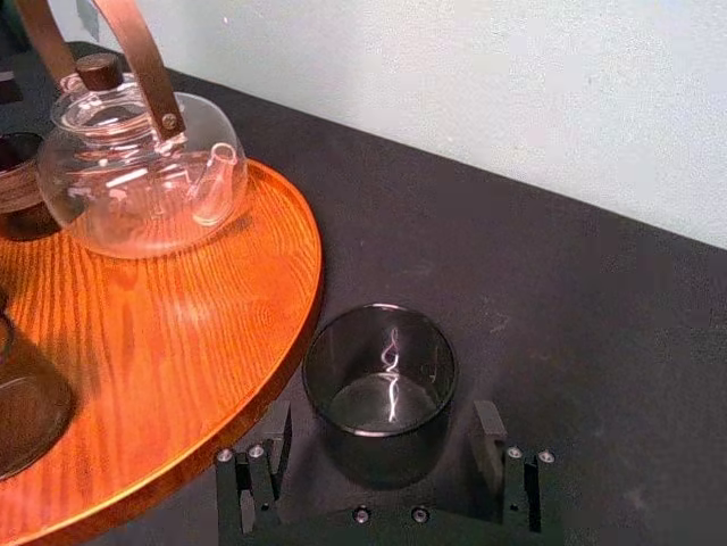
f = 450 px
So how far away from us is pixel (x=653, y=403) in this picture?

Maybe 0.226 m.

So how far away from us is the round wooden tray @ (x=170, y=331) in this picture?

Maybe 0.274 m.

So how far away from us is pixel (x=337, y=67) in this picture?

Maybe 0.430 m.

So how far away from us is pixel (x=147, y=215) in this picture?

Maybe 0.292 m.

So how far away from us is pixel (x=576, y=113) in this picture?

Maybe 0.316 m.

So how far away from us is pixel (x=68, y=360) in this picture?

Maybe 0.264 m.

